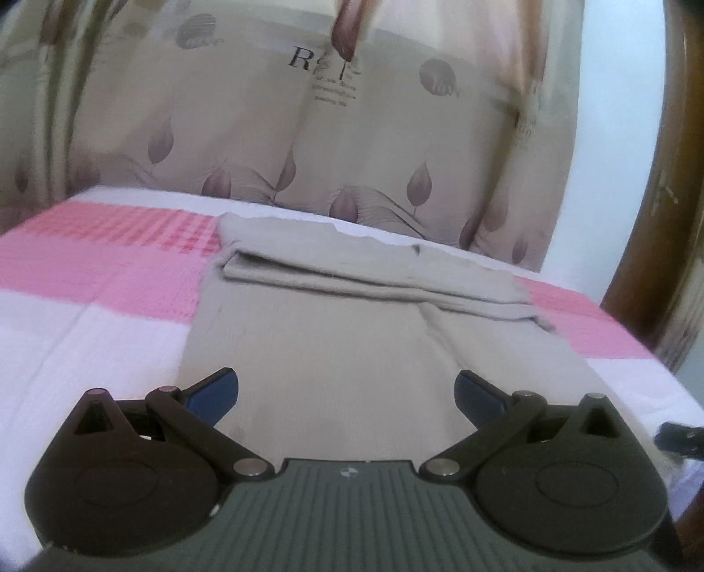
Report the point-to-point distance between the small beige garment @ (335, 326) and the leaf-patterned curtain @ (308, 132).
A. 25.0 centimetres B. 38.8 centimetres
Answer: B
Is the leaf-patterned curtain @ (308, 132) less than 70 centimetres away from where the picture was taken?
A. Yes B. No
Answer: A
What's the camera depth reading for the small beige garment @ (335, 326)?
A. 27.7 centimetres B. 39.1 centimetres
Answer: A
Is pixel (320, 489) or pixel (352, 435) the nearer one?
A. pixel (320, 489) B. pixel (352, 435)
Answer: A
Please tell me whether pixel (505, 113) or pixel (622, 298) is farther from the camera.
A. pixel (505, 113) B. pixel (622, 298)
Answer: B
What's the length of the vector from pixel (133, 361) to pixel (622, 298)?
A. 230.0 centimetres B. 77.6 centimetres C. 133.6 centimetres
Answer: C
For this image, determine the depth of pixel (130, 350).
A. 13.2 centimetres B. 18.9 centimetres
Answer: B
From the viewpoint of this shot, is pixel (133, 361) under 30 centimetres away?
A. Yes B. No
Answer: A
